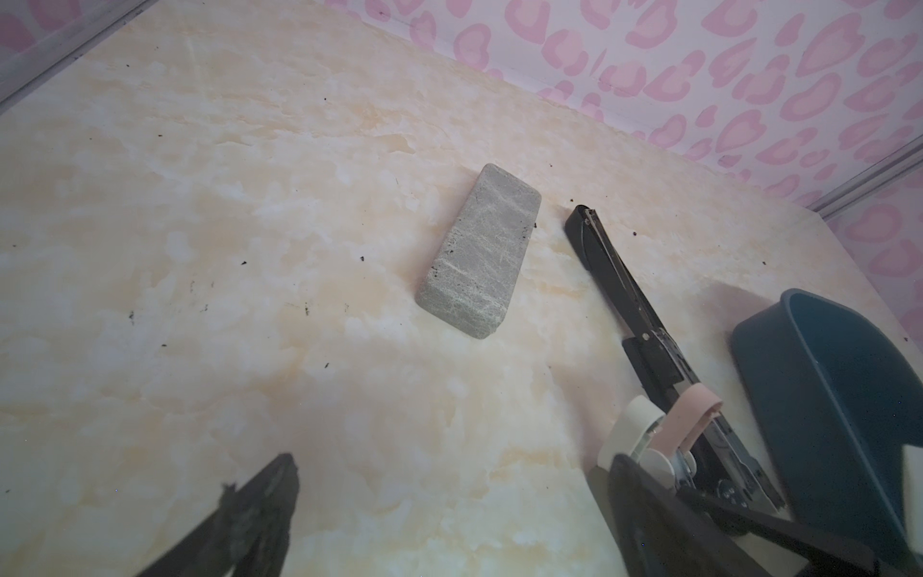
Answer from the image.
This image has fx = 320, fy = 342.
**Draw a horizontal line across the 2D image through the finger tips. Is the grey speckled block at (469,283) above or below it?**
above

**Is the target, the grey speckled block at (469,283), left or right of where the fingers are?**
right

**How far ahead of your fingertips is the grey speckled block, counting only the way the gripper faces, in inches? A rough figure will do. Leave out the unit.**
6

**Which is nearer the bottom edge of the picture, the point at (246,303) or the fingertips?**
the fingertips

